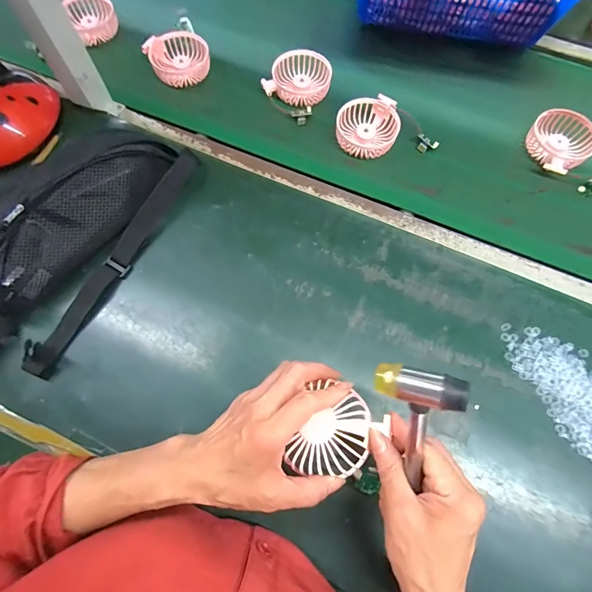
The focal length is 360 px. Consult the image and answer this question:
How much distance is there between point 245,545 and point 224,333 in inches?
8.27

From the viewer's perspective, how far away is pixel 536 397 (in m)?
0.402

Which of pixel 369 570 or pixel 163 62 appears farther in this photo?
pixel 163 62

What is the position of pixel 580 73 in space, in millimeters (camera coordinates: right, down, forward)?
(482, -376, 602)

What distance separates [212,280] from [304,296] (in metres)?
0.116

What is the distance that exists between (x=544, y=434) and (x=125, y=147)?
1.920 ft

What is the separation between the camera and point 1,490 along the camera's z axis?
0.279 metres

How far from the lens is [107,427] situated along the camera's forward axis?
0.387 meters

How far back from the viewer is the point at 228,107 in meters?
0.550

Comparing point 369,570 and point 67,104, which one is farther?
point 67,104

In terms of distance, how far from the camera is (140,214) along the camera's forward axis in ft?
1.458

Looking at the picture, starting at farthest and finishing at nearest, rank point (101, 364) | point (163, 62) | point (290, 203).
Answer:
point (163, 62) > point (290, 203) > point (101, 364)

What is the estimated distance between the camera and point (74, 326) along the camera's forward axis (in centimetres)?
41.9

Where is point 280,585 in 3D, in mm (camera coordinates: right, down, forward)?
(-12, 225, 277)

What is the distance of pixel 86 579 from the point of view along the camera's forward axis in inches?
9.37

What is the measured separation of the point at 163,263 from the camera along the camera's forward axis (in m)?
0.450

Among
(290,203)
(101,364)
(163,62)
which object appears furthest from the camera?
(163,62)

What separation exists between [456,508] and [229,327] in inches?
11.12

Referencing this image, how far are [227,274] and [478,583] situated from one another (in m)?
0.417

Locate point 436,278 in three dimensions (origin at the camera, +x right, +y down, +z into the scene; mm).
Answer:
(176, -21, 446)

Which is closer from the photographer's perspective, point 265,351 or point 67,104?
point 265,351

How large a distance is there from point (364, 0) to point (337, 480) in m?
0.676

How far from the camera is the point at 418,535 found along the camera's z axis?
9.68 inches
